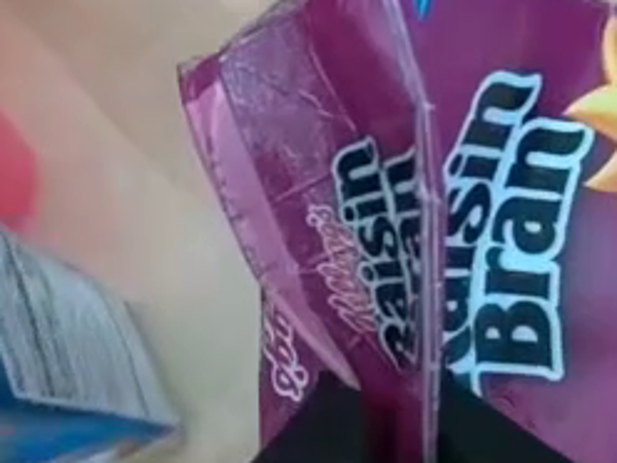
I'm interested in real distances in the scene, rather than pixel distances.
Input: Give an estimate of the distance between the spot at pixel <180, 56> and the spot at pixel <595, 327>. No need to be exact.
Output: 0.16 m
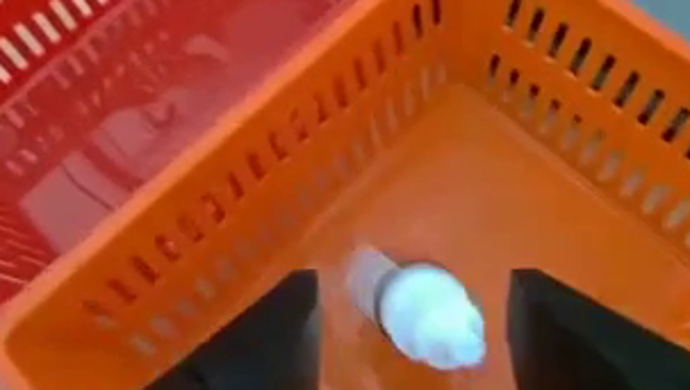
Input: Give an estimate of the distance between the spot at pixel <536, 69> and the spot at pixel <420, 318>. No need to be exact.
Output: 0.07 m
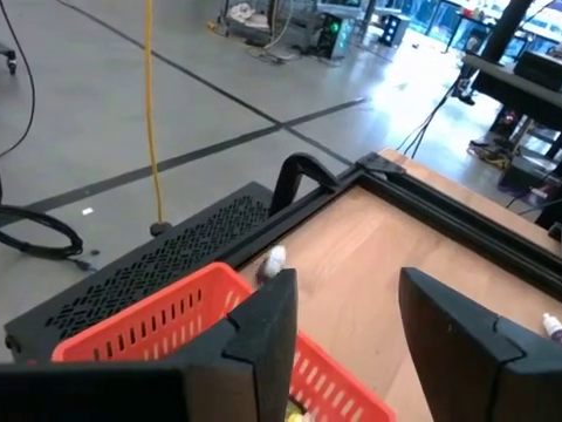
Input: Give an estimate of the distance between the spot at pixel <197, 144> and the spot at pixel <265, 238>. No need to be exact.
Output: 1.87 m
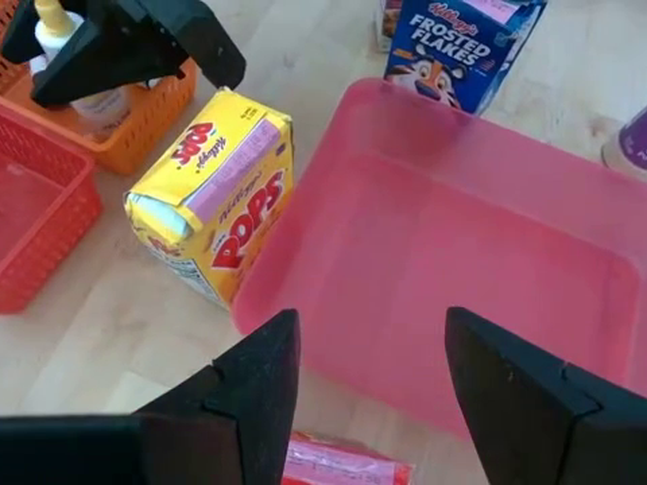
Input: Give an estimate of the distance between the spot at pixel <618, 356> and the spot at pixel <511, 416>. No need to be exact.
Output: 0.28 m
